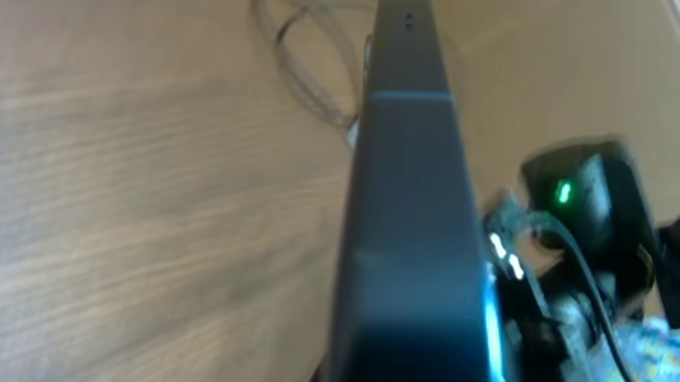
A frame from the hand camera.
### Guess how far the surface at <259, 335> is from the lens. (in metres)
0.419 metres

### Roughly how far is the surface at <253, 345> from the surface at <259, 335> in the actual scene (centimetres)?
1.1 centimetres

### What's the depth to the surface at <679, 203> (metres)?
0.808 metres

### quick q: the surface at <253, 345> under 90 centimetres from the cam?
Yes

